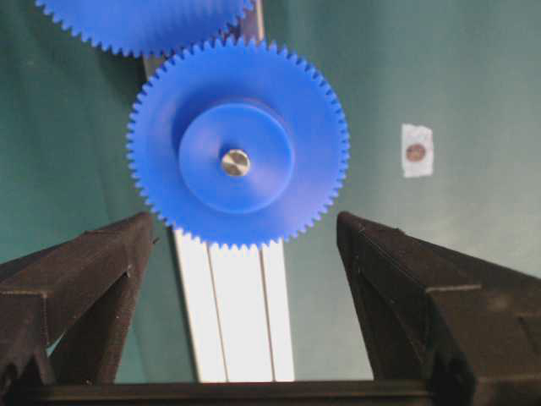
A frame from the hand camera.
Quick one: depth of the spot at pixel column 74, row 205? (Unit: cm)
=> 33.1 cm.
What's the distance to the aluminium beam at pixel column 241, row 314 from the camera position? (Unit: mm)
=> Roughly 338 mm from the viewpoint.
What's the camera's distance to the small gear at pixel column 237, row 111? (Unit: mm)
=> About 196 mm from the camera.
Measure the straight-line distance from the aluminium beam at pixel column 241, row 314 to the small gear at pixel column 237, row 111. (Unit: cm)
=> About 17.6 cm.
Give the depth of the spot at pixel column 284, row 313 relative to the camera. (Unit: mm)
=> Approximately 341 mm.
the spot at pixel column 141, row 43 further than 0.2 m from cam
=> yes
